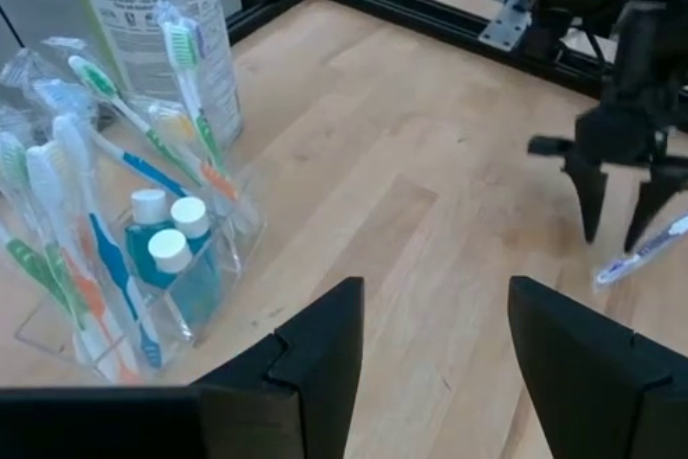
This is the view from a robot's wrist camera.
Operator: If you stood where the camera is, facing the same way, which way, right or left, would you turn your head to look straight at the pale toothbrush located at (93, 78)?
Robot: left
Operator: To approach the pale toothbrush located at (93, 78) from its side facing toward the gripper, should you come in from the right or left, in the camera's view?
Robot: right
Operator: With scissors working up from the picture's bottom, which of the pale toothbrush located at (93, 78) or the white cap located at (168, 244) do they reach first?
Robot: the white cap
